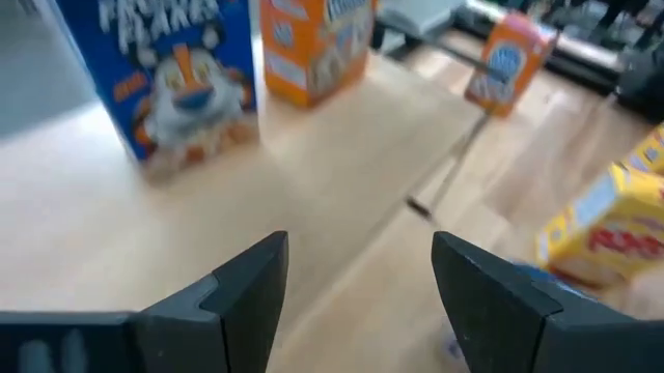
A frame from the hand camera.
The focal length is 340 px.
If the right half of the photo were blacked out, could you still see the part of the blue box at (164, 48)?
Yes
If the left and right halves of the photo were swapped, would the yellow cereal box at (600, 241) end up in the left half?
Yes
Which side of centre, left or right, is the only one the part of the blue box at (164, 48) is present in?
Left
